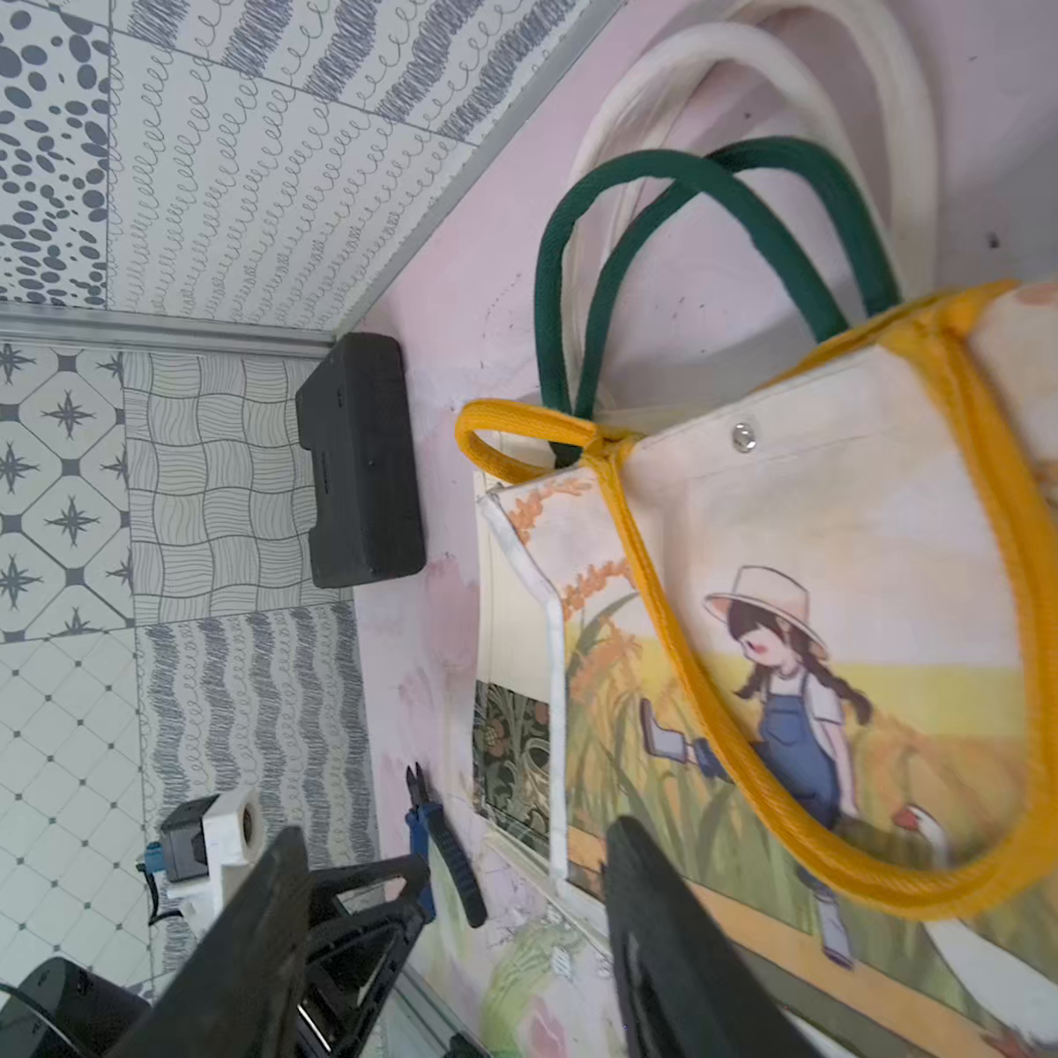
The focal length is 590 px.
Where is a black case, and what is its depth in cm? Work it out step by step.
Position in the image: (349, 402)
Endpoints: (346, 336), (370, 582)
Span in the image = sqrt((370 - 346)^2 + (582 - 336)^2) = 247 px
Actual span: about 22.4 cm
Distance from the camera = focal length * actual span / span in the image = 590 * 22.4 / 247 = 53.5 cm
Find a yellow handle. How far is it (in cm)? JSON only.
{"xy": [920, 332], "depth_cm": 16.5}
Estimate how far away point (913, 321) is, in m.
0.168
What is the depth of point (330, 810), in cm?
75.9
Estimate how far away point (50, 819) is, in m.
0.616
